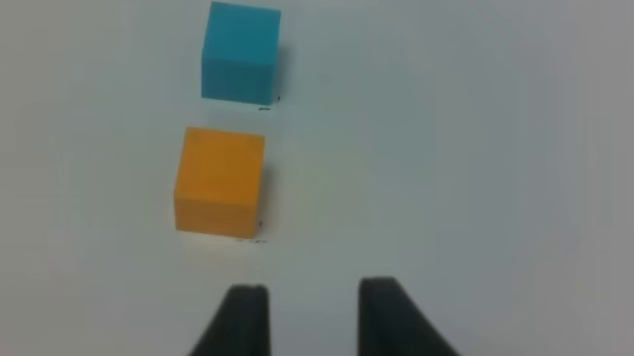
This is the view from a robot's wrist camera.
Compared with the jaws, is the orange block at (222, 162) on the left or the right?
Left.
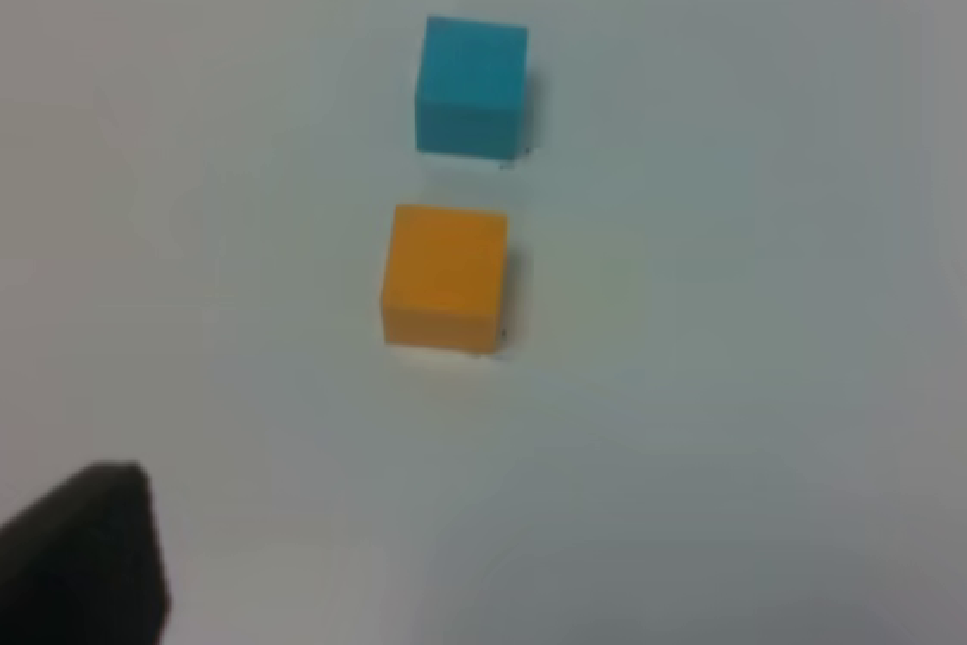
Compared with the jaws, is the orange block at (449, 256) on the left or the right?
Left.
